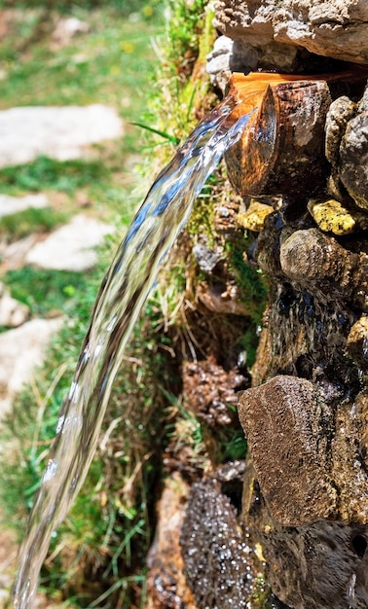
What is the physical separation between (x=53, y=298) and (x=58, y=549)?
2.32 meters

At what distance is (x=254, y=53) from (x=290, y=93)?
17.4 inches

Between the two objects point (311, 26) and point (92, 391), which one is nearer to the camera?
point (311, 26)

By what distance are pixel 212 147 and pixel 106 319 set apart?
647 mm

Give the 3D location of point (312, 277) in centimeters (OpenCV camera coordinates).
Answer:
(29, -6, 168)

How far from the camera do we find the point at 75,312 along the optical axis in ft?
12.1

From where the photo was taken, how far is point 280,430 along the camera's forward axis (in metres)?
1.71

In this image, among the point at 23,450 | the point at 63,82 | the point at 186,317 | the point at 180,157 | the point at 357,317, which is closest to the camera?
the point at 357,317

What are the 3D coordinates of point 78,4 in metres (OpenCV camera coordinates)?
(-1.47, -4.17, 10.39)

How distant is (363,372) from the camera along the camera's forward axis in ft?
5.46

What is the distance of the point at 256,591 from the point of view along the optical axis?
2.25 m

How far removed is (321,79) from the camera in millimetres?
1802

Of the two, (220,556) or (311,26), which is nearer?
(311,26)

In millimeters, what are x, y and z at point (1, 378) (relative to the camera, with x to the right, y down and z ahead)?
(-1133, 462, 4641)

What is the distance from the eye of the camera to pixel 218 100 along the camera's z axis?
2.51 metres

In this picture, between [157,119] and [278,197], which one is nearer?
[278,197]

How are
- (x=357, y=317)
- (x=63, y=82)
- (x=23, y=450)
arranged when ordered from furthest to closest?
1. (x=63, y=82)
2. (x=23, y=450)
3. (x=357, y=317)

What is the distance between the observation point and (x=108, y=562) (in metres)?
3.29

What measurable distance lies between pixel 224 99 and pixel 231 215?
0.46m

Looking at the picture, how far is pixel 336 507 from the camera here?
1635mm

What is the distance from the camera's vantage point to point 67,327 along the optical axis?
12.0ft

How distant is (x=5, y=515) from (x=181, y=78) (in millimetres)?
2190

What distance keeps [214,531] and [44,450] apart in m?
1.18
